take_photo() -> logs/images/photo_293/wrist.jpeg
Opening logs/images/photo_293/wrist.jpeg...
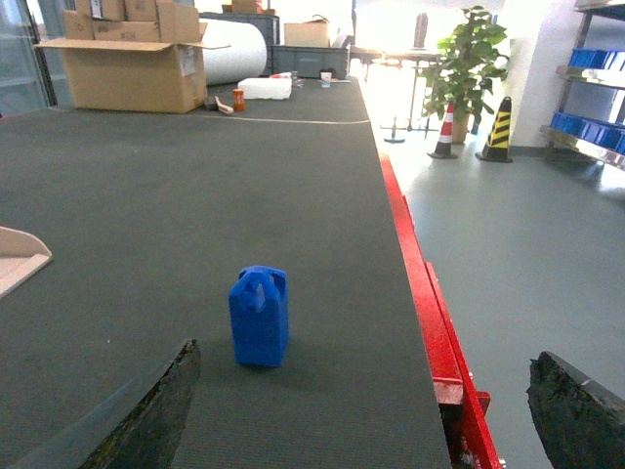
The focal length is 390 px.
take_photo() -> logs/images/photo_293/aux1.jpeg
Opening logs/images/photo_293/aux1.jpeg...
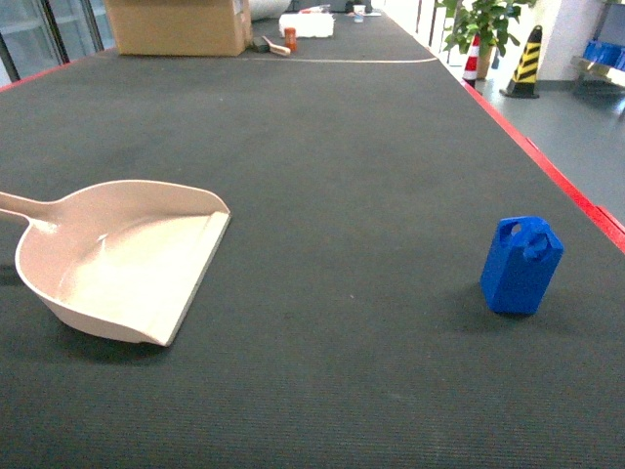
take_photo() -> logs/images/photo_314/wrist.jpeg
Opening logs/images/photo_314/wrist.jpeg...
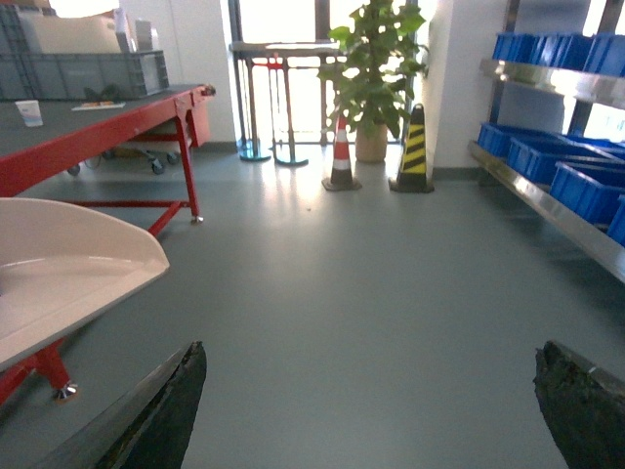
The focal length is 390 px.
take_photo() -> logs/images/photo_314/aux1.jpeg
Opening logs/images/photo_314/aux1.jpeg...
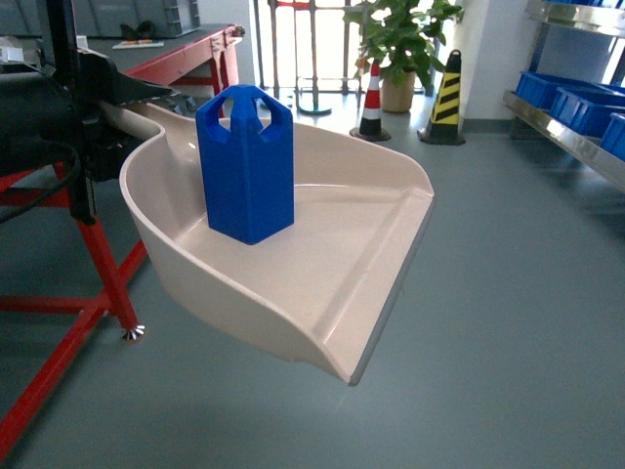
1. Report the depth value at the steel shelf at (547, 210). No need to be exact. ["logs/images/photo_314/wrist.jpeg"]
202 cm
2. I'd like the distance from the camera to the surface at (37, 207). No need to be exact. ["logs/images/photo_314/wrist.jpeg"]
32 cm
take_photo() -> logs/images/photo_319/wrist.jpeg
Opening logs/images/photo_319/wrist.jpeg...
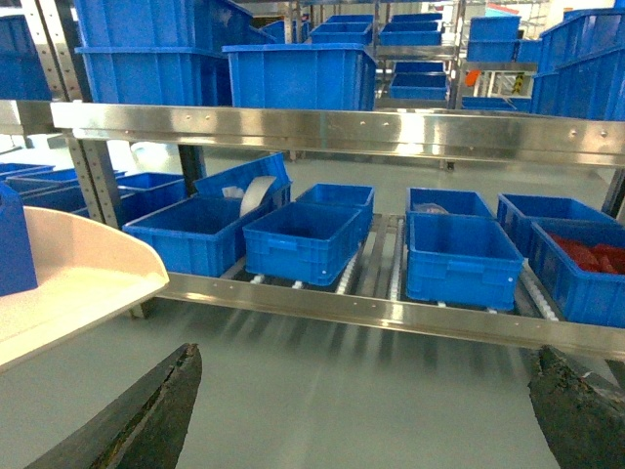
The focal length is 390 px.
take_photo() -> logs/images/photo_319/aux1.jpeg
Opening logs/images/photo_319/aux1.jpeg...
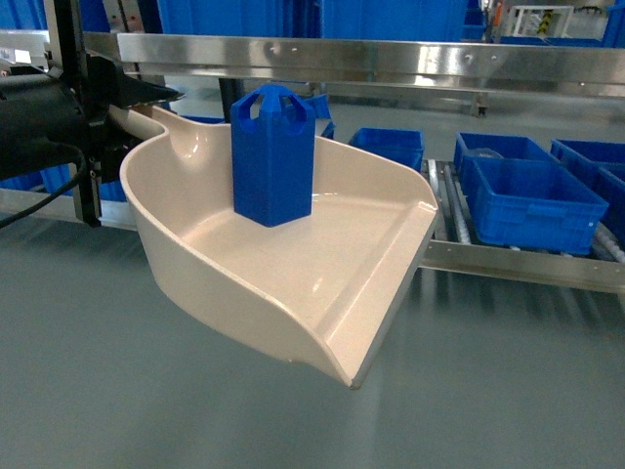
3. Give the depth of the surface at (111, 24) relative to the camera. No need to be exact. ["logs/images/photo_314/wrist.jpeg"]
201 cm
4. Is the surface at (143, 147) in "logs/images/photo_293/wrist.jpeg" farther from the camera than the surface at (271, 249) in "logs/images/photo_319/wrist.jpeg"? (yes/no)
No
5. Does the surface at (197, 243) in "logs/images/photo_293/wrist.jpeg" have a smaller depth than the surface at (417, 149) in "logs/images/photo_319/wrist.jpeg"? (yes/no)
Yes
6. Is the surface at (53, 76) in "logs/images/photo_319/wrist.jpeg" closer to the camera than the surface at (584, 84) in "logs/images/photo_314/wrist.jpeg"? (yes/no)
Yes
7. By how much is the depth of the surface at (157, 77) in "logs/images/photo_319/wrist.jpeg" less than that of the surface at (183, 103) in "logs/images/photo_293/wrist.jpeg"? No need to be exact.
43 cm
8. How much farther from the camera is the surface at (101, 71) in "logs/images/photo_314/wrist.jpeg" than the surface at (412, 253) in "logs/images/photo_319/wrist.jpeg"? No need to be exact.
85 cm
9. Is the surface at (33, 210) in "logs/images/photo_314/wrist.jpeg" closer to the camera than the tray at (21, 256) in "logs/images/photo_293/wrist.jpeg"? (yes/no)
Yes
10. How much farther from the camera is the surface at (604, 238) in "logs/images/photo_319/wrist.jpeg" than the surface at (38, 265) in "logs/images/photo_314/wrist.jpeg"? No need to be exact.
110 cm
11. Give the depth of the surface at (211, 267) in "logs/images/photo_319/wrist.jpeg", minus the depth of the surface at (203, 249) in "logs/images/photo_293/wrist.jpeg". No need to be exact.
72 cm
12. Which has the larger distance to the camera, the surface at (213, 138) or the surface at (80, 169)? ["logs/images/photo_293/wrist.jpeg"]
The surface at (213, 138)
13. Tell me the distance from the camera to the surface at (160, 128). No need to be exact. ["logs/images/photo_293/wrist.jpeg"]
126 cm
